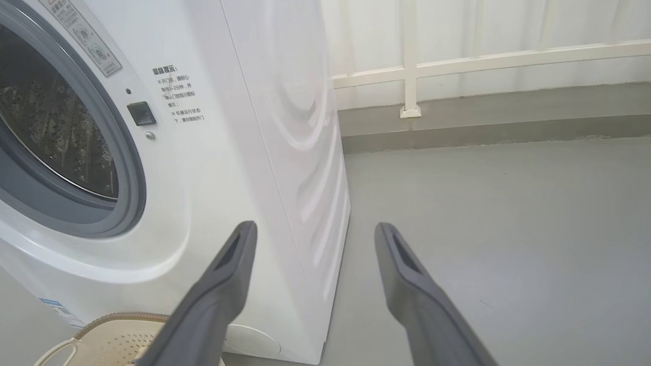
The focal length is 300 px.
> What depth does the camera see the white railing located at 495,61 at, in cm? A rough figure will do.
Roughly 103 centimeters from the viewpoint.
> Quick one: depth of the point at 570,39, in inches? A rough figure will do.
About 39 inches from the camera.
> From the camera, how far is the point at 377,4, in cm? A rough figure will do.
Looks like 101 centimeters.
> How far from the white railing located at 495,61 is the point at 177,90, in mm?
Straight line: 1086 millimeters.
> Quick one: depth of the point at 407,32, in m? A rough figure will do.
About 1.02 meters.
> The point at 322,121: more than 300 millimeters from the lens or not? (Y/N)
Y
